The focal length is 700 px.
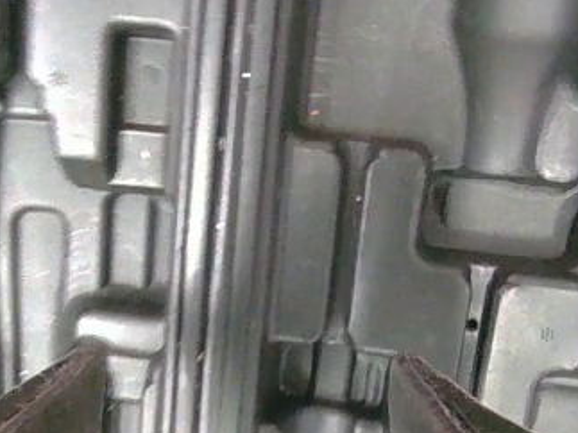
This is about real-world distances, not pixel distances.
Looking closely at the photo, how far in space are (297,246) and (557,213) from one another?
6.8 cm

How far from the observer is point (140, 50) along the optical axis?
173 mm

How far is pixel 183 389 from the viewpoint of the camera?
0.174m

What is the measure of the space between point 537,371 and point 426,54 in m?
0.082

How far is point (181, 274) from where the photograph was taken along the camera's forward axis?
169 mm

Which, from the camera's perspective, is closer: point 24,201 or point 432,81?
point 432,81

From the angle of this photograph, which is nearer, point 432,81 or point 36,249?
point 432,81

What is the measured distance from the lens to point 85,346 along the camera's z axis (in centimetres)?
18.6

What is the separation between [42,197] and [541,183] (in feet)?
0.438

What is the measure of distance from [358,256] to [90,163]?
0.071 meters

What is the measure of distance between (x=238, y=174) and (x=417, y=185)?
0.043 meters

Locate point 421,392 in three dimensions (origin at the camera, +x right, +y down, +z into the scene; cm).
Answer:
(2.3, 3.1, 11.9)

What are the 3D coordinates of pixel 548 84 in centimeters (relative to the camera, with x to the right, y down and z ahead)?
(6.3, -3.2, 17.2)

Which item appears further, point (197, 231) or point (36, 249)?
point (36, 249)

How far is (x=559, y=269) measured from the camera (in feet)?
0.566

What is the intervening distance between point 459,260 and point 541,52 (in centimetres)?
5.4

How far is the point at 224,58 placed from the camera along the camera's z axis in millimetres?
162

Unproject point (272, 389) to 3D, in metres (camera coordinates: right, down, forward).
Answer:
(-0.004, 0.048, 0.189)

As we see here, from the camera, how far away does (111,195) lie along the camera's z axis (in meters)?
0.193

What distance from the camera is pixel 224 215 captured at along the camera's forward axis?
16.6 cm

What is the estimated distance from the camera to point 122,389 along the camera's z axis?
18.4cm
